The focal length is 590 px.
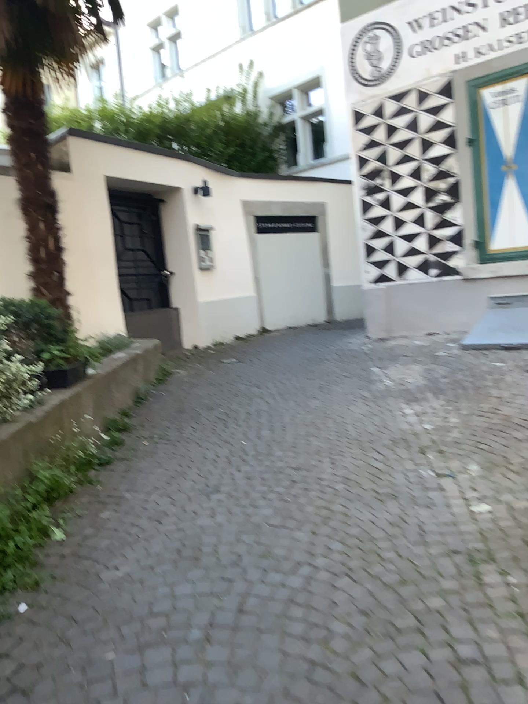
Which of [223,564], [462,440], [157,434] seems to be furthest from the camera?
[157,434]

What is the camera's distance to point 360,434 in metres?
3.73

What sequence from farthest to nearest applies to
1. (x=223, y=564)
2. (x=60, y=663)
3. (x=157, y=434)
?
(x=157, y=434) > (x=223, y=564) > (x=60, y=663)

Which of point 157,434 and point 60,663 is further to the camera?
point 157,434

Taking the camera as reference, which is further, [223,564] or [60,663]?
[223,564]

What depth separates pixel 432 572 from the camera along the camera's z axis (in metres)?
2.15

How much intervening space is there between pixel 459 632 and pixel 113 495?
1814 millimetres

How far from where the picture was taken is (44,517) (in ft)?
8.60

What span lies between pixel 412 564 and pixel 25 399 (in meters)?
2.19

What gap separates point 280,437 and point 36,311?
1831 millimetres

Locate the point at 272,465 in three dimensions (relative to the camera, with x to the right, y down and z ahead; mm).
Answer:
(53, 674, 3289)

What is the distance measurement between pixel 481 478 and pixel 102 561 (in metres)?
1.83

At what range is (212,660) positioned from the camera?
1750 millimetres

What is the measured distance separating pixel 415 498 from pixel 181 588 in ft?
3.97

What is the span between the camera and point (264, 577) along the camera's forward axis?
2.17 meters

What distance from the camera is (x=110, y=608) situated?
205 centimetres

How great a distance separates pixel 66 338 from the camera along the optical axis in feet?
13.0

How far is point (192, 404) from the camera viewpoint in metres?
4.83

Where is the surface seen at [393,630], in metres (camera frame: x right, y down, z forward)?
(0.41, 0.90, 1.85)

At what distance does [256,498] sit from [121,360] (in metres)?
2.40

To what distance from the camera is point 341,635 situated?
184cm

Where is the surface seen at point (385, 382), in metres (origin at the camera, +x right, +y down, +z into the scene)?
(1.04, 0.32, 5.00)
